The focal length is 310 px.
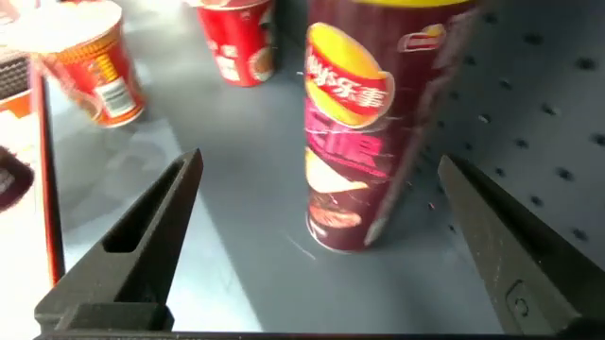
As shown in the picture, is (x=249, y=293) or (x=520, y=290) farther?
(x=249, y=293)

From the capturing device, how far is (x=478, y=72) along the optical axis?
17.9cm

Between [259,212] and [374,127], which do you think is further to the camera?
[259,212]

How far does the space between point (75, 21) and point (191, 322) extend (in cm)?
29.5

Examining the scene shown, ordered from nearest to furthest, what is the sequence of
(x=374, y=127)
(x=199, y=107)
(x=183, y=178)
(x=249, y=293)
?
(x=183, y=178) → (x=374, y=127) → (x=249, y=293) → (x=199, y=107)

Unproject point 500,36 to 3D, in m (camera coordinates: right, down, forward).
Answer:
(0.104, -0.070, 0.160)

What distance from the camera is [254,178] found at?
303 mm

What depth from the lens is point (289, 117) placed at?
0.352 metres

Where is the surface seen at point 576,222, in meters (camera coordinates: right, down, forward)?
(0.151, 0.029, 0.168)

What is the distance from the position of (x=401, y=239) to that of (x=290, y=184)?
0.111m

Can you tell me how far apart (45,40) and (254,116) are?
200 mm

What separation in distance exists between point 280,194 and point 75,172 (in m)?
0.211

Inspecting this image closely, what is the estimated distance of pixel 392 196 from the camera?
0.635 feet

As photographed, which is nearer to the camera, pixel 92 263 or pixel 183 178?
pixel 92 263

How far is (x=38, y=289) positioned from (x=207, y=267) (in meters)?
0.134

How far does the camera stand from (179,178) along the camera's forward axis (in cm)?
10.0

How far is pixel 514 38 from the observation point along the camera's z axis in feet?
0.507

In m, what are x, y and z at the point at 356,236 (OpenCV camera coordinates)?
(0.041, 0.050, 0.230)

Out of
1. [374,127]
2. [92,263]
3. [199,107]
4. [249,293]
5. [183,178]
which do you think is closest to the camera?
[92,263]

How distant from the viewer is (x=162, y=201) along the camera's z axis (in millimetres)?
94

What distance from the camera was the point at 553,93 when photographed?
15.1 cm

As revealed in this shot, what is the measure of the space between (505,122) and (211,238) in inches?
9.17

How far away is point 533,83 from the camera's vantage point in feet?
0.514
